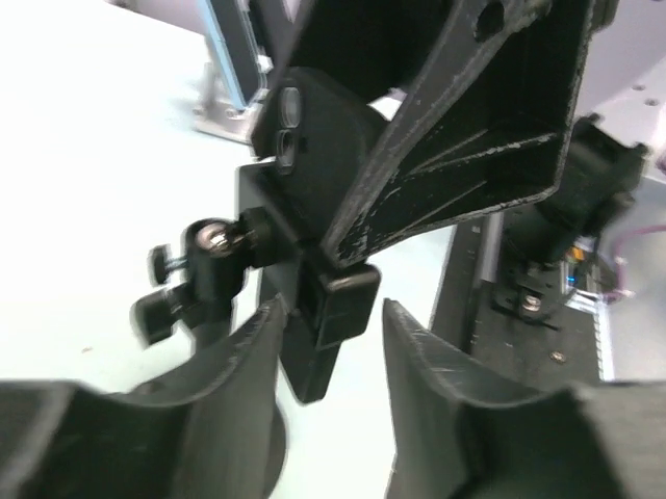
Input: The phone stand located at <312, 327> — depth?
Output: 6.4 inches.
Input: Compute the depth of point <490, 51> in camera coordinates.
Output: 4.0 inches.
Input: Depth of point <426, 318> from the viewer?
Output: 15.0 inches.
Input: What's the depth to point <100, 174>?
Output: 17.1 inches.
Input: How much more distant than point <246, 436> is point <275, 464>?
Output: 7.6 inches.
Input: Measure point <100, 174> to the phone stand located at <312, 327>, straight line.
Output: 15.1 inches.
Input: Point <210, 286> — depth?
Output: 6.8 inches.
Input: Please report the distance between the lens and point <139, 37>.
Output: 25.3 inches.
